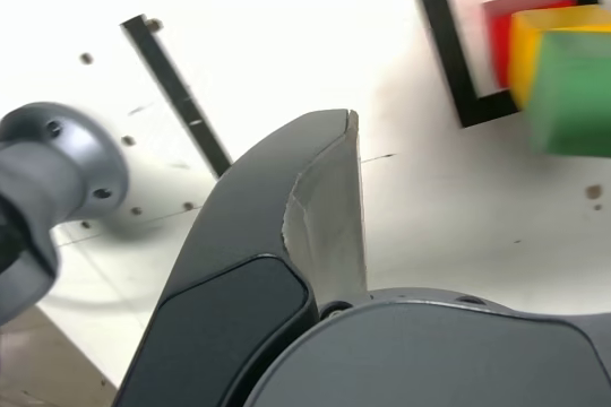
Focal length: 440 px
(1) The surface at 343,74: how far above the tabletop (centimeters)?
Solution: It's 0.0 centimeters up.
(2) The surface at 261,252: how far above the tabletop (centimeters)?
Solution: It's 22.4 centimeters up.
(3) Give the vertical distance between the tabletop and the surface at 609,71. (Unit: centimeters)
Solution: It's 12.4 centimeters up.
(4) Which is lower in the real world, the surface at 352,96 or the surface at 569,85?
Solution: It's the surface at 352,96.
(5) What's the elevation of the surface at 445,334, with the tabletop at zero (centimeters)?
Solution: It's 24.0 centimeters up.
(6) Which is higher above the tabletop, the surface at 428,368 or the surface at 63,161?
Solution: The surface at 428,368 is higher.
